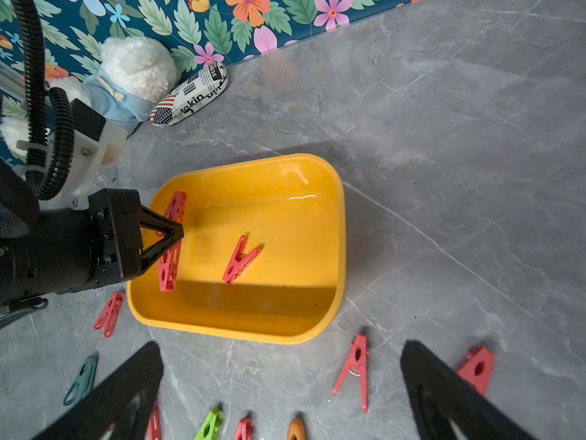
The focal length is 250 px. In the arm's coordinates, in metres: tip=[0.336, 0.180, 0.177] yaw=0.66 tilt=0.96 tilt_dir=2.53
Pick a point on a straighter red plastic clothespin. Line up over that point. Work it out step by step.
Straighter red plastic clothespin: pixel (168, 263)
Going straight down, the gripper lands at: (345, 345)
Gap right in the picture ≈ -0.162 m
Gap up in the picture ≈ 0.072 m
Picture right, in the arm's axes = (cos(yaw), sin(yaw)) = (cos(0.66), sin(0.66)) = (0.790, 0.613)
Picture up, in the arm's axes = (-sin(yaw), cos(yaw)) = (-0.613, 0.790)
Move = gap right × picture right + gap up × picture up = -0.162 × (0.790, 0.613) + 0.072 × (-0.613, 0.790) = (-0.172, -0.042) m
Target = tip + move = (0.336, 0.180) + (-0.172, -0.042) = (0.164, 0.138) m
Length of the move = √((-0.172)² + (-0.042)²) = 0.177 m
Lined up already (within 0.02 m)? 0.177 ≥ 0.02, so no
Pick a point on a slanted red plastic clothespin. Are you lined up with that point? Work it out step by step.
Slanted red plastic clothespin: pixel (475, 370)
Going straight down, the gripper lands at: (345, 345)
Gap right in the picture ≈ 0.098 m
Gap up in the picture ≈ -0.014 m
Picture right, in the arm's axes = (cos(yaw), sin(yaw)) = (cos(0.66), sin(0.66)) = (0.790, 0.613)
Picture up, in the arm's axes = (-sin(yaw), cos(yaw)) = (-0.613, 0.790)
Move = gap right × picture right + gap up × picture up = 0.098 × (0.790, 0.613) + (-0.014) × (-0.613, 0.790) = (0.086, 0.049) m
Target = tip + move = (0.336, 0.180) + (0.086, 0.049) = (0.422, 0.229) m
Length of the move = √(0.086² + 0.049²) = 0.099 m
Lined up (within 0.02 m)? 0.099 ≥ 0.02, so no
